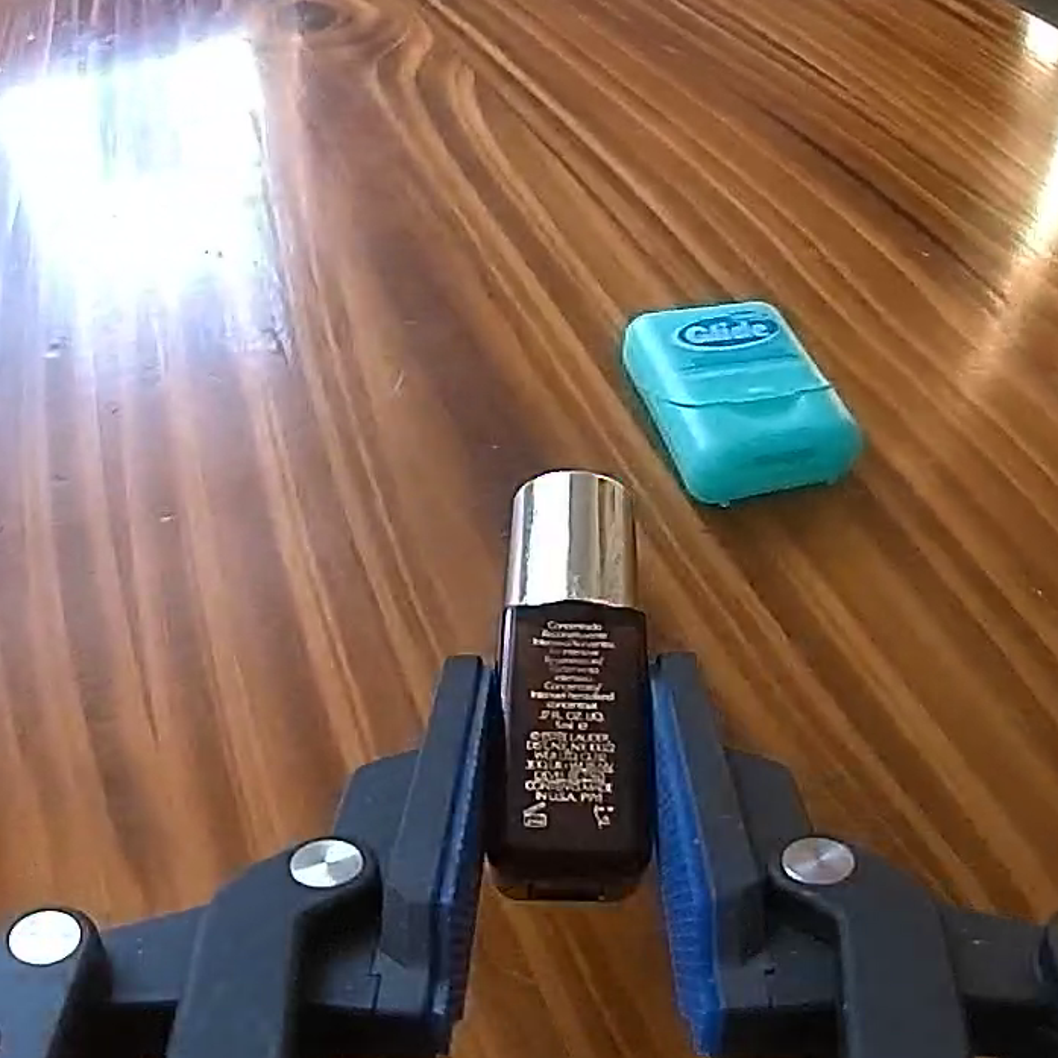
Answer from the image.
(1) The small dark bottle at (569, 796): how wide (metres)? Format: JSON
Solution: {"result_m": 0.019}
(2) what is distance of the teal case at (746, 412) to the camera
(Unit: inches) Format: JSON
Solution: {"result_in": 7.5}
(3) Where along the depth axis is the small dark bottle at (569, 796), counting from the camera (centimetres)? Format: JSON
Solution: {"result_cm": 10.5}
